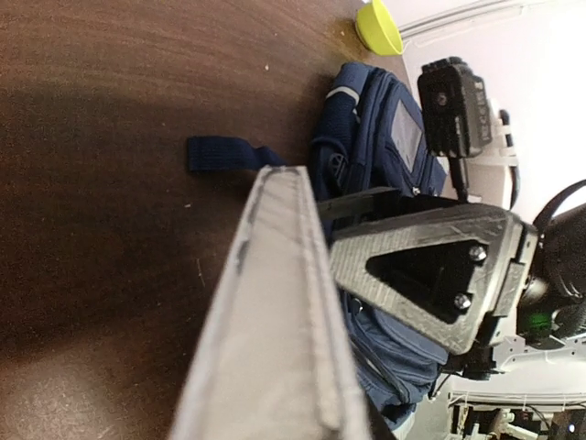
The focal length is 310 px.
[INFO] depth of the surface at (379, 111): 0.341 m
[INFO] depth of the loose blue strap located at (225, 154): 0.201 m
[INFO] depth of the surface at (513, 390): 0.618 m
[INFO] depth of the surface at (309, 42): 0.326 m
[INFO] depth of the surface at (251, 112): 0.242 m
[INFO] depth of the surface at (135, 68): 0.162 m
